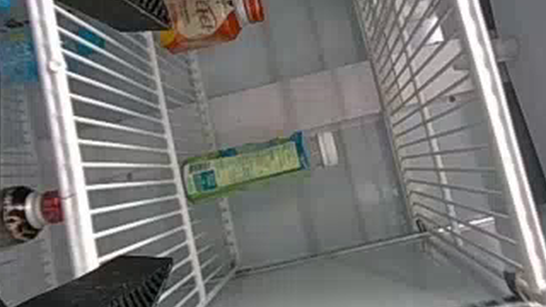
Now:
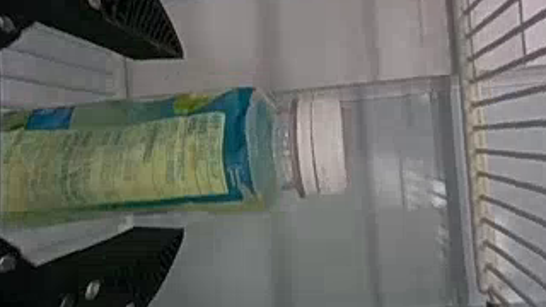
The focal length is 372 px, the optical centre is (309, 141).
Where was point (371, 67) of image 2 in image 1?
[342, 113]
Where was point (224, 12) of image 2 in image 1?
[263, 95]
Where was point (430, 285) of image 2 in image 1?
[391, 222]
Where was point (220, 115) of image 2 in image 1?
[293, 142]
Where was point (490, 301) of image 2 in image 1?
[417, 219]
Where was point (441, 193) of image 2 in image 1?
[388, 172]
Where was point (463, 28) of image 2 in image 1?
[383, 88]
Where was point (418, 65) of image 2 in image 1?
[365, 109]
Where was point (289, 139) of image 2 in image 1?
[316, 147]
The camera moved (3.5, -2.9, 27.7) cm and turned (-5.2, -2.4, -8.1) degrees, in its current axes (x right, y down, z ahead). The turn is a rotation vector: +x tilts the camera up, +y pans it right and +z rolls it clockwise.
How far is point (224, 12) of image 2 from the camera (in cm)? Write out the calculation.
Match in image 1: (263, 95)
Lens distortion: small
Without the rotation = (263, 95) rotated by (5.2, 2.4, 8.1) degrees = (288, 56)
Parallax in x = 288 − 224 = 64 px
Pixels from centre = 288 − 309 = -21 px
Depth = (focal length × move right − pixels from centre × move ahead) / parallax = (372 × 3.5 − (-21) × 27.7) / 64 = (1302 − (-581.7)) / 64 = 1883.7 / 64 = 29.4 cm
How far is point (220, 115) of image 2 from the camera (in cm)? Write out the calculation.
Match in image 1: (293, 142)
Lens distortion: small
Without the rotation = (293, 142) rotated by (5.2, 2.4, 8.1) degrees = (311, 107)
Parallax in x = 311 − 220 = 91 px
Pixels from centre = 311 − 309 = 2 px
Depth = (focal length × move right − pixels from centre × move ahead) / parallax = (372 × 3.5 − 2 × 27.7) / 91 = (1302 − 55.4) / 91 = 1246.6 / 91 = 13.7 cm
